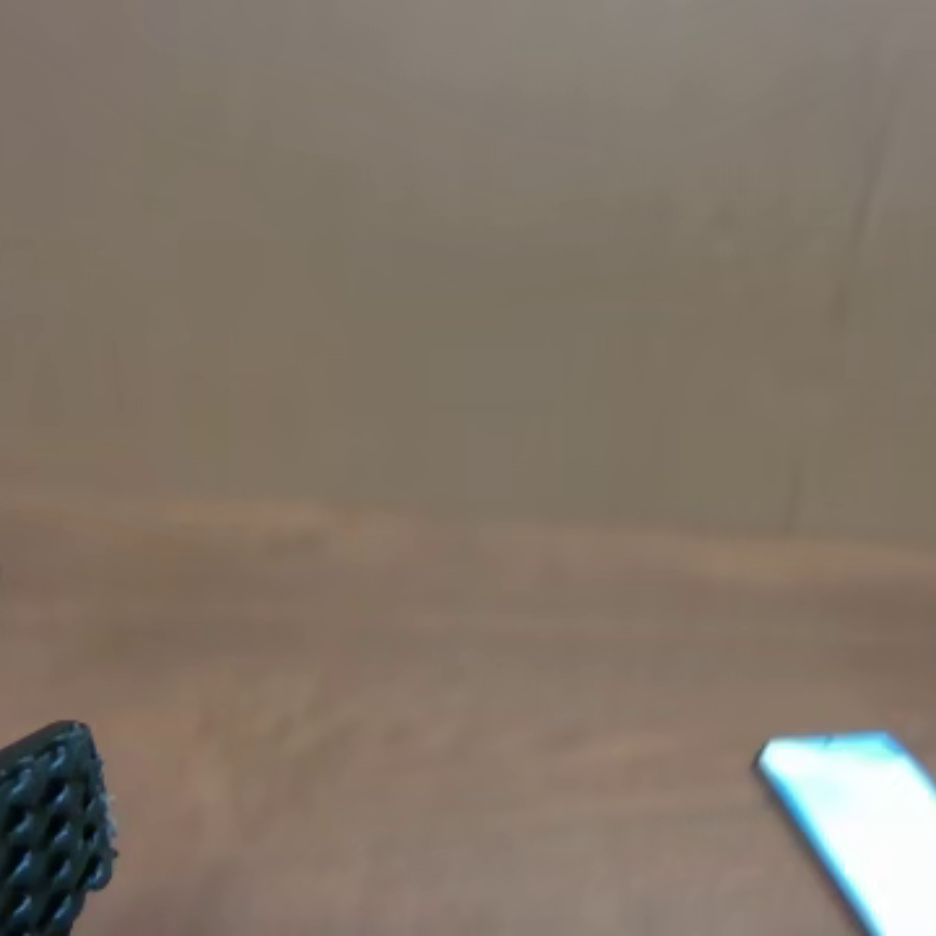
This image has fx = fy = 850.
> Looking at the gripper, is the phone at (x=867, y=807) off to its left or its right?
right
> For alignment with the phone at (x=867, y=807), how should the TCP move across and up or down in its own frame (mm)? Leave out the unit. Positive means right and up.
(162, -236)
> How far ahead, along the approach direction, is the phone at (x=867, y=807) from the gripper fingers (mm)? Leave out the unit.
208
